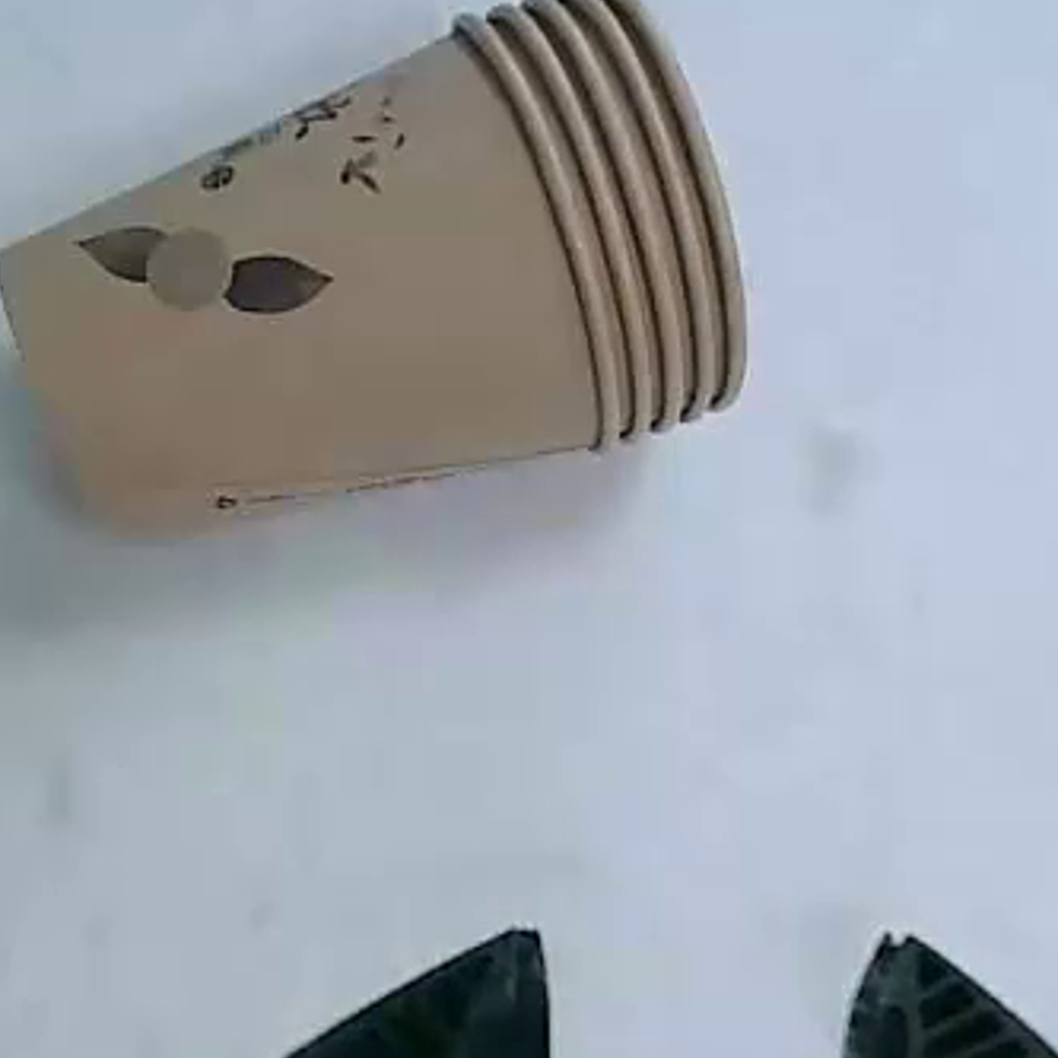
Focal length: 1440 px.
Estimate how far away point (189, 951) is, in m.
0.264
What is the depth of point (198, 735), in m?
0.267
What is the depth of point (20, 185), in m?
0.270
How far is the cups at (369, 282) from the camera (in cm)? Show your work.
Actual span ≈ 10.8 cm
Edge pixels: (29, 386), (719, 176)
Span in pixels = √((719 - 29)² + (386 - 176)²) = 721 px
Depth = focal length · actual span / span in pixels = 1440 · 10.8 / 721 = 21.6 cm
